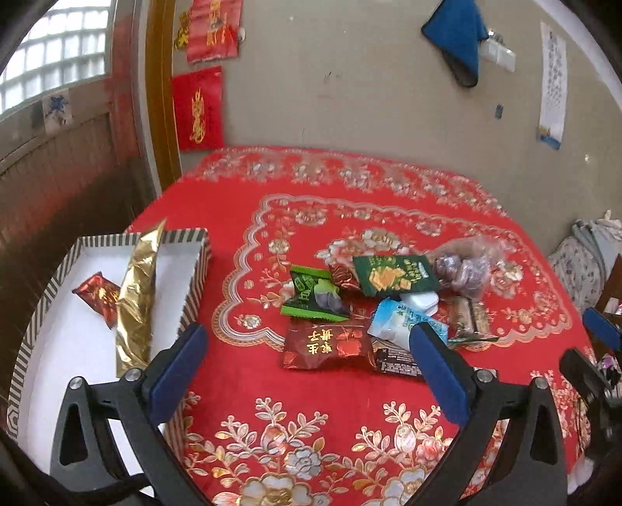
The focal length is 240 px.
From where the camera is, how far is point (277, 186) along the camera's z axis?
43.2 cm

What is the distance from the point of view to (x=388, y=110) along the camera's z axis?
21.58 inches

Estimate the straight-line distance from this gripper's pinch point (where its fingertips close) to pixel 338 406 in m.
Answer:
0.094

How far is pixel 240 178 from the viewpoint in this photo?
1.482ft

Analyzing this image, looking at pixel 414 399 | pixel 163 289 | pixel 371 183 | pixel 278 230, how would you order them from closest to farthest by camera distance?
pixel 414 399
pixel 163 289
pixel 278 230
pixel 371 183

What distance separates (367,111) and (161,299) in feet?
2.124

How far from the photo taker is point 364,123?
1.908ft

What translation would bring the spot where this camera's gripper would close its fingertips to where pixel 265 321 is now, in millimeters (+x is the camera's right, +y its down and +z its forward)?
(-40, 27, 89)

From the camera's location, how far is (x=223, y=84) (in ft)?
1.686

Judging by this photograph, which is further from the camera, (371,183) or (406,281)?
(371,183)

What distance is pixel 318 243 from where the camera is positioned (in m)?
0.312

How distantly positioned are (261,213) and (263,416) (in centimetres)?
28.2

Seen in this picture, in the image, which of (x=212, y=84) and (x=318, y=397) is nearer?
(x=318, y=397)

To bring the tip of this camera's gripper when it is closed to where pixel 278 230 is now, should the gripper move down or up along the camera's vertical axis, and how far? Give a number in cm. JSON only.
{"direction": "up", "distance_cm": 7.1}

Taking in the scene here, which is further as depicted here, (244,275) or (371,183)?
(371,183)

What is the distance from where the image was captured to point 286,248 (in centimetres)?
30.0

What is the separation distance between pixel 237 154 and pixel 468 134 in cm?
69.4

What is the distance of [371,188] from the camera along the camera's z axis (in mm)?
462

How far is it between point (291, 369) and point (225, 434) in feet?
0.261

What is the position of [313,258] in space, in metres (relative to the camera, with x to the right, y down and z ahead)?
(0.006, 0.002, 0.290)

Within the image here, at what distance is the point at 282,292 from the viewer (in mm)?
248

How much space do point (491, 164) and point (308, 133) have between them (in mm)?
627

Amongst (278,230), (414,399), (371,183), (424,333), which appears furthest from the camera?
(371,183)

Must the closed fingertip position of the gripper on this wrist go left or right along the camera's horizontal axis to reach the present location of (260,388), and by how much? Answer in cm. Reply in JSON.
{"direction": "left", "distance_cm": 3.8}

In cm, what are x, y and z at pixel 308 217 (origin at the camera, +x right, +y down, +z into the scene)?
(0.0, -6.0, 35.9)

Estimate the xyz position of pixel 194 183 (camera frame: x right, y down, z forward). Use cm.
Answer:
(-23.3, -15.0, 43.5)

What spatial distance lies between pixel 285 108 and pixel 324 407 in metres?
0.668
